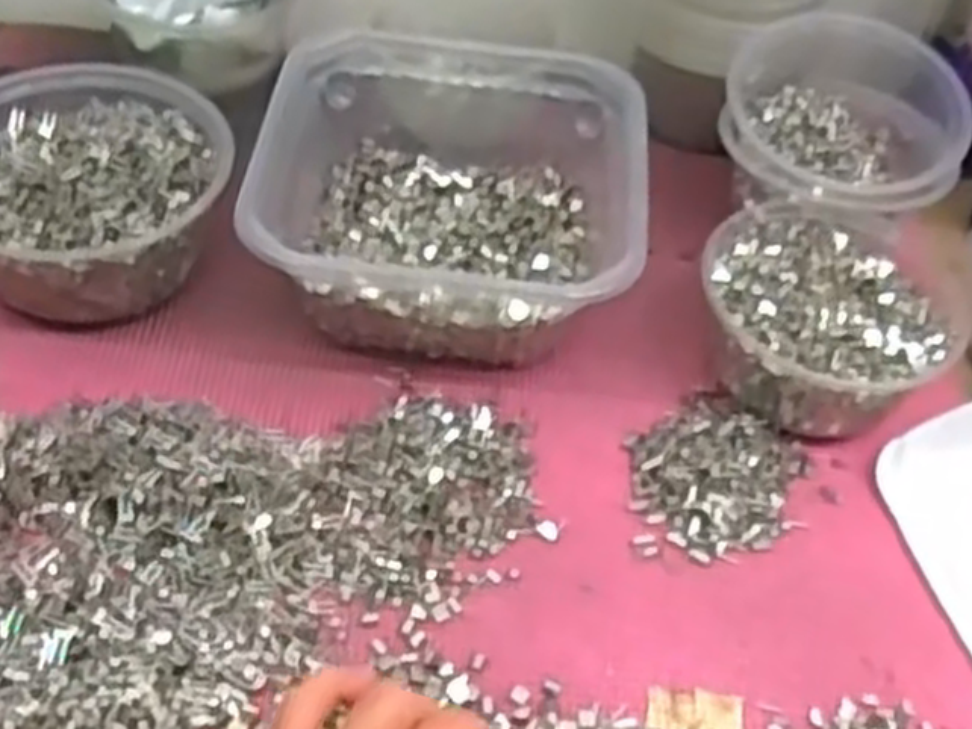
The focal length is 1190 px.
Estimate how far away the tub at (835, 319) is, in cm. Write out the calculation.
Edges: (710, 316), (968, 316)
Actual size ≈ 11.9 cm
Size in the image = 968 − 710 = 258 px
Depth = focal length × actual size ÷ size in the image = 1190 × 11.9 ÷ 258 = 54.9 cm
